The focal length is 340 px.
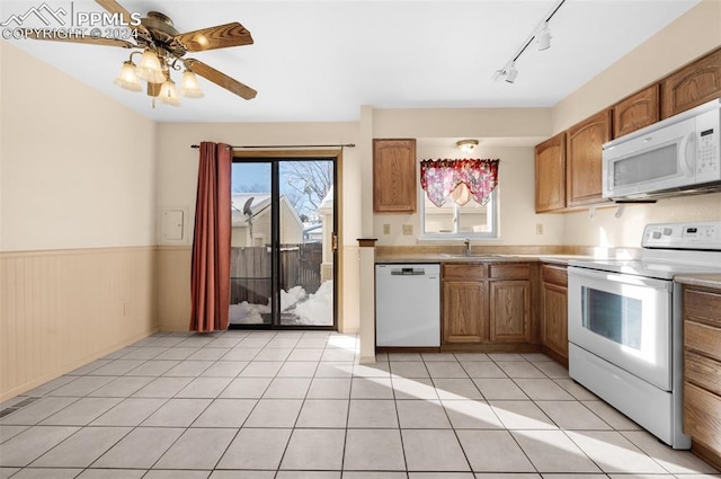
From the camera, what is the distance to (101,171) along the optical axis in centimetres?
321

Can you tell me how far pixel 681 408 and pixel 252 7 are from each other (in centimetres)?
320

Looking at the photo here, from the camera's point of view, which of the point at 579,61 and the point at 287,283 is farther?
the point at 287,283

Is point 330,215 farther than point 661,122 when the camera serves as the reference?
Yes

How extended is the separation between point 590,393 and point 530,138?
2.43m

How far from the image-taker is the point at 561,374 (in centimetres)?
275

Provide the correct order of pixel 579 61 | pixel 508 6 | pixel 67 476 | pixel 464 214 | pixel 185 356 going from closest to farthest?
pixel 67 476 < pixel 508 6 < pixel 579 61 < pixel 185 356 < pixel 464 214

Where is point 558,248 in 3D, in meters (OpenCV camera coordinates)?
(2.20, 0.10, 3.78)

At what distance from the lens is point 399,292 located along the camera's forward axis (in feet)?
10.7

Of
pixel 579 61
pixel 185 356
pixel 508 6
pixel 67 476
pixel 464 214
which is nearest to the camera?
pixel 67 476

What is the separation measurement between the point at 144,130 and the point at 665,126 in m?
4.64

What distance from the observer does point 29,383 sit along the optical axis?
98.4 inches

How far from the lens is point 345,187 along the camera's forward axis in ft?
13.1

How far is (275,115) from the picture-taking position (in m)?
3.80

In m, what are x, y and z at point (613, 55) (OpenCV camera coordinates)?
(1.88, -1.37, 2.53)

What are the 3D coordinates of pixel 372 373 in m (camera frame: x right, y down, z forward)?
(0.10, 1.10, 2.80)

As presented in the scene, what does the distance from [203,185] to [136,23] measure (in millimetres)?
2190

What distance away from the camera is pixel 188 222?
13.3 ft

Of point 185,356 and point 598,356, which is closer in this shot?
point 598,356

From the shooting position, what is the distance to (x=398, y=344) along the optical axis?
3.25 metres

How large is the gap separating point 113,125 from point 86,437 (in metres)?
2.81

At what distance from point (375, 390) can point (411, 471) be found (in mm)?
873

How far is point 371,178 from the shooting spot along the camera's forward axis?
10.7 ft
